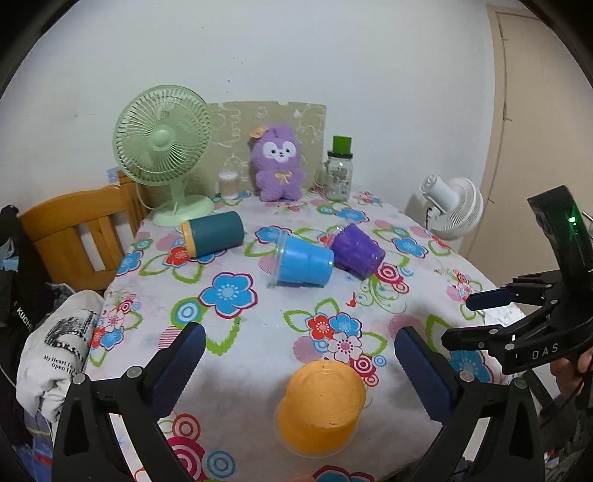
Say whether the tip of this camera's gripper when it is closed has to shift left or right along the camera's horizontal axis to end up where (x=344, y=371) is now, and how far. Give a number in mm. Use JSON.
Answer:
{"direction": "right", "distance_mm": 32}

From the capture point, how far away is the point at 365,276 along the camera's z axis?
0.344m

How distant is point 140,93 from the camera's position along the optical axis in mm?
270

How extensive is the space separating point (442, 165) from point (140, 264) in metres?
1.216

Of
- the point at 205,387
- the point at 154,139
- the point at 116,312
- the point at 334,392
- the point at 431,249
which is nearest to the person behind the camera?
the point at 334,392

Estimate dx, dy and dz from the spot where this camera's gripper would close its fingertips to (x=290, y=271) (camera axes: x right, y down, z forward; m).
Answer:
(-0.011, -0.017, 0.174)

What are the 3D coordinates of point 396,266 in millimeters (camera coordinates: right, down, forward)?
(177, 13, 388)

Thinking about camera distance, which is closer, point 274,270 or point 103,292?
point 274,270

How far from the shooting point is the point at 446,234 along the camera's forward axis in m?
0.781

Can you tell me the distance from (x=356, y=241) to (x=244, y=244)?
21.2cm

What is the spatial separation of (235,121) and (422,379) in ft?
2.250

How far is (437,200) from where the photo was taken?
75.4 cm

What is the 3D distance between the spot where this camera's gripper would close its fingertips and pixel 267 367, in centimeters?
13.1

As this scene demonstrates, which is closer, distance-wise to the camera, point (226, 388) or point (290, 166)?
point (226, 388)

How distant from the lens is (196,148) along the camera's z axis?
1.313ft

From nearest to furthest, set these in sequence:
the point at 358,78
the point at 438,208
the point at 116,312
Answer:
the point at 116,312, the point at 358,78, the point at 438,208

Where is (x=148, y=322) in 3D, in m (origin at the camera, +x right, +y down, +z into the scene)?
(-0.206, 0.087, 0.257)

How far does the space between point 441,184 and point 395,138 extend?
25.2 centimetres

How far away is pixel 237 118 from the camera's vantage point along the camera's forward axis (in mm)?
543

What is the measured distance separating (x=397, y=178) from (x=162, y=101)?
862mm

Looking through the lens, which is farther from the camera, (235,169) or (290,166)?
(235,169)

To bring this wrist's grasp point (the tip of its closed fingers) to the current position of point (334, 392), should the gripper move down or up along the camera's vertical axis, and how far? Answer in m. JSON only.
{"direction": "down", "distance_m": 0.050}

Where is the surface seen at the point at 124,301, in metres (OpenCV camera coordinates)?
(-0.274, 0.067, 0.278)

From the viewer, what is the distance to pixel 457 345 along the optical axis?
5.40 inches

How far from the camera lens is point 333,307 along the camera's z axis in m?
0.304

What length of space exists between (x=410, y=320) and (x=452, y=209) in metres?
0.712

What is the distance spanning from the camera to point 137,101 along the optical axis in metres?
0.276
